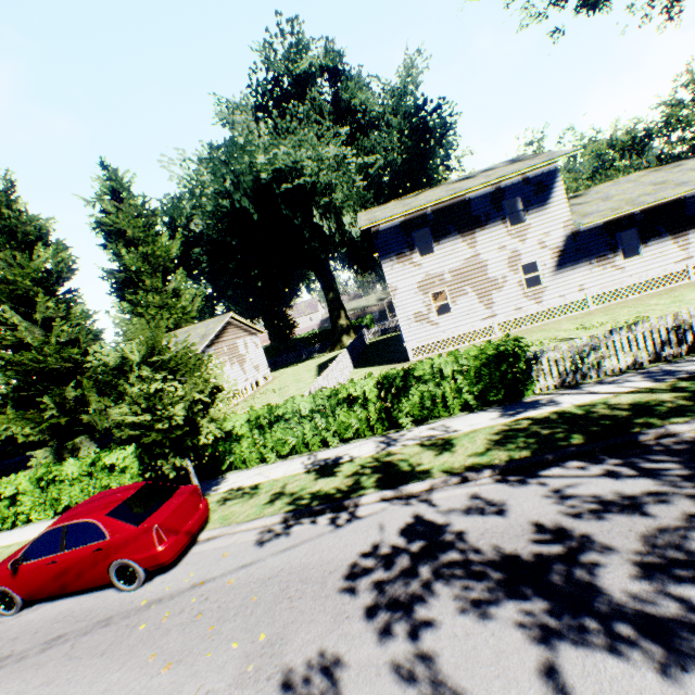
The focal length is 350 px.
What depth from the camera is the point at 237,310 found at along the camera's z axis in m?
66.1

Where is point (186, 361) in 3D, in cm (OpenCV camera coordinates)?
(-422, 36, 909)

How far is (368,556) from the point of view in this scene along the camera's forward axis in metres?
5.75

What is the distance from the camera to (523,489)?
6.20 meters

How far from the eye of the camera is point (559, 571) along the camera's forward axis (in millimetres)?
4402

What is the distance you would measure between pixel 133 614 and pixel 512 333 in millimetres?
19441

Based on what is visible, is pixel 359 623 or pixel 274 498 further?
pixel 274 498

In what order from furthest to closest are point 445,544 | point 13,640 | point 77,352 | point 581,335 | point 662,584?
1. point 77,352
2. point 581,335
3. point 13,640
4. point 445,544
5. point 662,584

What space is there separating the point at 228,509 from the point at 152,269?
26.3 meters

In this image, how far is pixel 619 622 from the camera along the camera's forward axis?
3621 millimetres

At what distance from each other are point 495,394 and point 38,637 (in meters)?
11.3

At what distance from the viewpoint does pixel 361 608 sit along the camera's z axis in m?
4.79

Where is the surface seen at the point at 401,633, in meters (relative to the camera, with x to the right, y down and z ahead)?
(0.66, 3.50, 4.25)

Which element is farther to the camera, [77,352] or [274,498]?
[77,352]

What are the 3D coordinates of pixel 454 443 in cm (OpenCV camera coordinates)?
(261, 235, 848)

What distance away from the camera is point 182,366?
9.07 meters

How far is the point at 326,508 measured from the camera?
7453 millimetres

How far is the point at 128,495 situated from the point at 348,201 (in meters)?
28.9

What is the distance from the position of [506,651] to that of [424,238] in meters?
23.5

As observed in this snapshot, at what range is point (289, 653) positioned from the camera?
176 inches

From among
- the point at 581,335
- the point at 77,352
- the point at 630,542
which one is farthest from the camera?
the point at 77,352

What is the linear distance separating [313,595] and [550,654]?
319 cm
